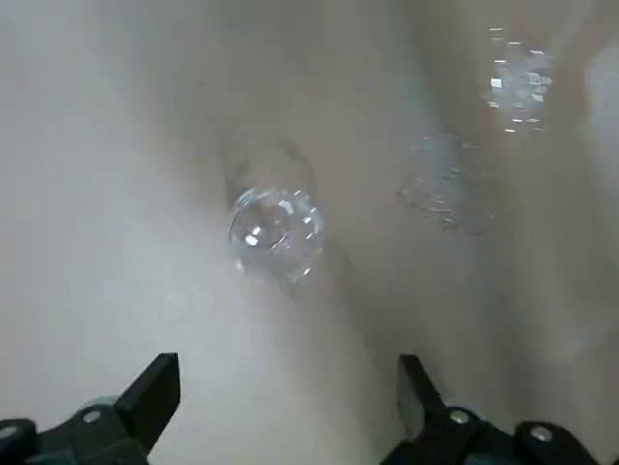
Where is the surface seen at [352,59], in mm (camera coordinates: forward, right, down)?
(464, 51, -221)

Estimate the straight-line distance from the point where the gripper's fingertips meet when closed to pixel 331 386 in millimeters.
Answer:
426

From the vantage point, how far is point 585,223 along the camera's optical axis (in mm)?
611

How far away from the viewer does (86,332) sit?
445 mm

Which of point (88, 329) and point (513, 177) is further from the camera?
point (513, 177)

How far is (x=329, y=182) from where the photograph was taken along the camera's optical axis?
48.7 cm

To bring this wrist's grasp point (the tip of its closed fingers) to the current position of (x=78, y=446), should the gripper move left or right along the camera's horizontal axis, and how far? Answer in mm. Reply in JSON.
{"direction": "left", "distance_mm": 45}

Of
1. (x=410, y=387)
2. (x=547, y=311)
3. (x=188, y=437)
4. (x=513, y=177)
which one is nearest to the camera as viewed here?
(x=410, y=387)

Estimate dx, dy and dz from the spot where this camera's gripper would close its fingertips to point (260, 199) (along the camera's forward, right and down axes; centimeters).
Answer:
(31.2, -5.5, -9.9)

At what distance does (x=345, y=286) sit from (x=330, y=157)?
176mm

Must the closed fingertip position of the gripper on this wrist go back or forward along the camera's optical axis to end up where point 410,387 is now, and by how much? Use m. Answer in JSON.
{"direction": "back", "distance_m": 0.038}

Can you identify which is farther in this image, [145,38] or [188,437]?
[188,437]

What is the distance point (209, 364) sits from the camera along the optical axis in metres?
0.493

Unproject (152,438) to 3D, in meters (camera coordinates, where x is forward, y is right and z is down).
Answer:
(0.114, -0.049, 0.061)

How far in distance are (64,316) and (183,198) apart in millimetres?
196

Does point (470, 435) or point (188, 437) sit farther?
point (188, 437)

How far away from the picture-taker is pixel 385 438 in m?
0.591

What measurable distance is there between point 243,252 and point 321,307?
13.4 cm

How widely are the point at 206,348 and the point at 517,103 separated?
1.808 ft

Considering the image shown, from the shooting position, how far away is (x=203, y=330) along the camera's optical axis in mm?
482

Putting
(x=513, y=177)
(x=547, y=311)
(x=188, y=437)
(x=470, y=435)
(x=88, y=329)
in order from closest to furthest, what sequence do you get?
(x=470, y=435) < (x=88, y=329) < (x=188, y=437) < (x=513, y=177) < (x=547, y=311)

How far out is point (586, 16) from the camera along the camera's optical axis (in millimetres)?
535

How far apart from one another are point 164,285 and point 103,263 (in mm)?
72

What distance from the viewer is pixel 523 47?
520 millimetres

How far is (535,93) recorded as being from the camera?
1.768ft

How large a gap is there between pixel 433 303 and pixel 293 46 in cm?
40.4

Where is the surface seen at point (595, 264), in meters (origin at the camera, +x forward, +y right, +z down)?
(0.635, 0.485, 0.046)
